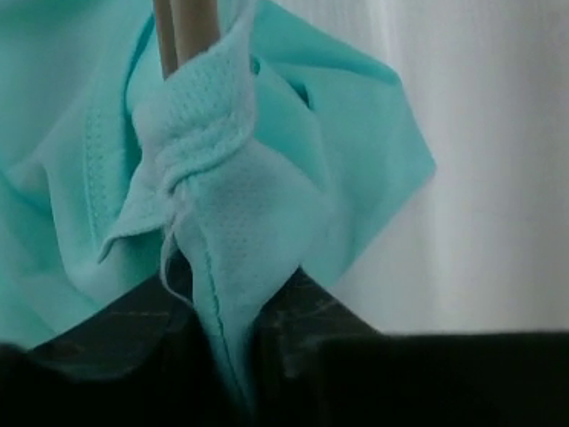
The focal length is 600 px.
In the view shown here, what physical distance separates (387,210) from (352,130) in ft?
0.14

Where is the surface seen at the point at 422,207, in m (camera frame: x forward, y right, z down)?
(0.271, 0.061, -0.003)

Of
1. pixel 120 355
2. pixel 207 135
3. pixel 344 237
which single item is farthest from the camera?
pixel 344 237

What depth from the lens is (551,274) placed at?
0.27 m

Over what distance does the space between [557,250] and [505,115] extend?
63 mm

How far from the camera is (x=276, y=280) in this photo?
101 millimetres

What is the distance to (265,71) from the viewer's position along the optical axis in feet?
0.77

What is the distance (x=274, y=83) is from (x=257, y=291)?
14.6cm

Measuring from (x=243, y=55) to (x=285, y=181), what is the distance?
2.4 centimetres

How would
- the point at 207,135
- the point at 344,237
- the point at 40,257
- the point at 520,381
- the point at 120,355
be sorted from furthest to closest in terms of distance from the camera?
1. the point at 344,237
2. the point at 40,257
3. the point at 207,135
4. the point at 120,355
5. the point at 520,381

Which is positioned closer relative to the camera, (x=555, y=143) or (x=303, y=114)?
(x=303, y=114)

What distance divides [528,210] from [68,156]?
0.637ft

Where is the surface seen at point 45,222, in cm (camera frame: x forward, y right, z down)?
(22.8, -9.3, 0.4)

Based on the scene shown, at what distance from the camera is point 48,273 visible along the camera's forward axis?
8.81 inches

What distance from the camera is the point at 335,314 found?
9.0 cm

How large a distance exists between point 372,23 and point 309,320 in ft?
0.68

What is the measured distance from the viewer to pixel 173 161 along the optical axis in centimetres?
9.4

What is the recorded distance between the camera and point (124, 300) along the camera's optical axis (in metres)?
0.10

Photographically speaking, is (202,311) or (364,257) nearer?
(202,311)

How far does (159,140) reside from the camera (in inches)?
3.64

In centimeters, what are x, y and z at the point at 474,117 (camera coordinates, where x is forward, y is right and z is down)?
(26.5, 8.4, -4.3)

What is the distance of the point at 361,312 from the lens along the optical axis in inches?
10.94

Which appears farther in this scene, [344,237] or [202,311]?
[344,237]
